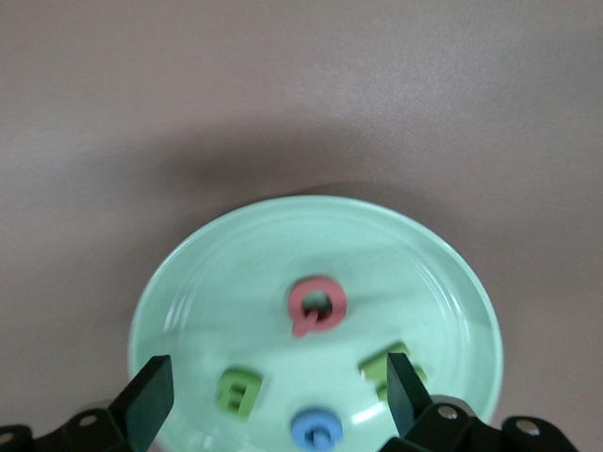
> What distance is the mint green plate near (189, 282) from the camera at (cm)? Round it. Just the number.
20
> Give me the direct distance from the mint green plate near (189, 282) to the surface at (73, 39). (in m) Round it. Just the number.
0.14
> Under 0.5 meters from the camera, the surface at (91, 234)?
Yes.
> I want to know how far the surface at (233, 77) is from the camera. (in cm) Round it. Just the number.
18
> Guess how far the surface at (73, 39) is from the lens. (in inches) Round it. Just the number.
7
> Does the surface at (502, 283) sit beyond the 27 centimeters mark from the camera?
No.
